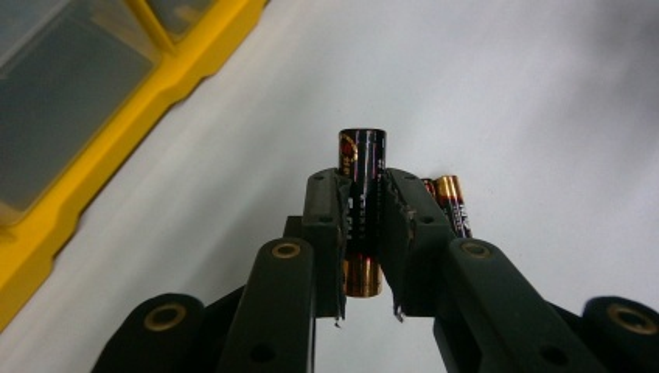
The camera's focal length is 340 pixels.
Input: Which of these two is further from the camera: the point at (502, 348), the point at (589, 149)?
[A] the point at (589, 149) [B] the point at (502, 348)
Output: [A]
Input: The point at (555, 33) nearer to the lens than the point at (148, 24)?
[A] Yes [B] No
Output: [B]
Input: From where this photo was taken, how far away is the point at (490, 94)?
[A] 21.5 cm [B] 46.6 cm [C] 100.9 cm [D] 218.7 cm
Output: [A]
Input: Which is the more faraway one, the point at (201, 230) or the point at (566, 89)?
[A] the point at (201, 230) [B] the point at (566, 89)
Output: [B]
